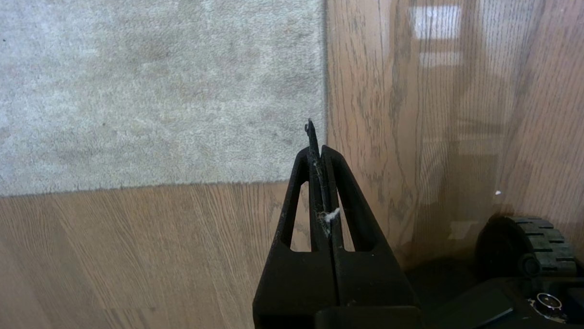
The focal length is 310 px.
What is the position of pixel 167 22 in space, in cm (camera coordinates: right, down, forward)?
(-16.4, -18.7, 41.0)

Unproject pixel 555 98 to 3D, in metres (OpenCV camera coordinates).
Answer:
(0.376, -0.094, 0.440)

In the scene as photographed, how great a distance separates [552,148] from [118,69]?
0.654 m

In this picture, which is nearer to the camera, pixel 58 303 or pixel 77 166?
pixel 77 166

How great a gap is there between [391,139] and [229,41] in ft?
0.894

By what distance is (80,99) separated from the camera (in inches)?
18.05

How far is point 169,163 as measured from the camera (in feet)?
1.603

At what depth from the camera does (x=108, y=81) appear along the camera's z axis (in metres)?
0.445

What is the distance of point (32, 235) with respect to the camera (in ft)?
1.886

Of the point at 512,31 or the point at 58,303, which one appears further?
the point at 58,303

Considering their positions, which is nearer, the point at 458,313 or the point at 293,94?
the point at 458,313

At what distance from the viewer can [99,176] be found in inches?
20.08

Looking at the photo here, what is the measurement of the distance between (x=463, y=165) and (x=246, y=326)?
0.525 m

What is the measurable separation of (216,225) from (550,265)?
0.497 metres

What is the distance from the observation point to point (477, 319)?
1.072ft

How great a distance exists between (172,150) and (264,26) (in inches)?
9.03

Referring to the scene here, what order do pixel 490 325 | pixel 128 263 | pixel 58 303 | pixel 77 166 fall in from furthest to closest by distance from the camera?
pixel 58 303 → pixel 128 263 → pixel 77 166 → pixel 490 325

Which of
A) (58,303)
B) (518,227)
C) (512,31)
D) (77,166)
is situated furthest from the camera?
(58,303)

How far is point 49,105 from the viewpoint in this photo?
465 mm

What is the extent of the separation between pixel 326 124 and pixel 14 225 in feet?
1.975

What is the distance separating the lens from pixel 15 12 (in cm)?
41.4

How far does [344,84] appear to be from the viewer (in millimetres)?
443

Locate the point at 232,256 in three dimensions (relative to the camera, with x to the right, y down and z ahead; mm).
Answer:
(-110, 171, 571)
